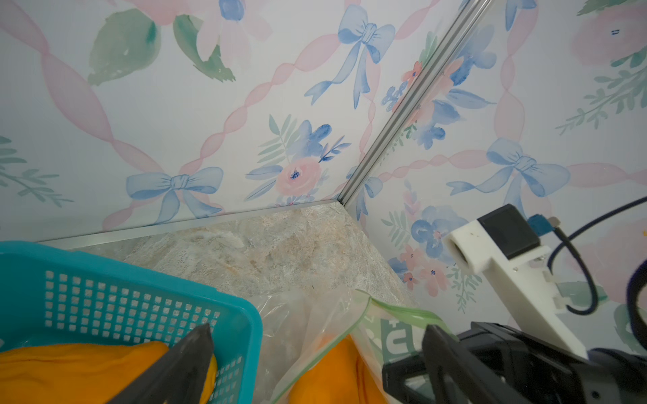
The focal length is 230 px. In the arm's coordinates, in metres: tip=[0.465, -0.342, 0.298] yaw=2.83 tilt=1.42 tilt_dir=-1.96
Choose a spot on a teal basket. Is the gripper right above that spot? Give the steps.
Teal basket: pixel (72, 298)
Where the gripper would land: below the image
Offset right in the image ≈ -0.175 m
Offset up in the image ≈ 0.087 m
Image right, in the arm's axes = (cos(yaw), sin(yaw)) = (cos(2.83), sin(2.83)) = (-0.952, 0.307)
Image up, in the arm's axes = (-sin(yaw), cos(yaw)) = (-0.307, -0.952)
Move = offset right × image right + offset up × image up = -0.175 × (-0.952, 0.307) + 0.087 × (-0.307, -0.952) = (0.140, -0.137) m
New position = tip + move = (0.465, -0.342) + (0.140, -0.137) = (0.605, -0.479) m
Distance to move = √(0.140² + (-0.137)²) = 0.196 m
Lined up (within 0.02 m)? 0.196 ≥ 0.02, so no
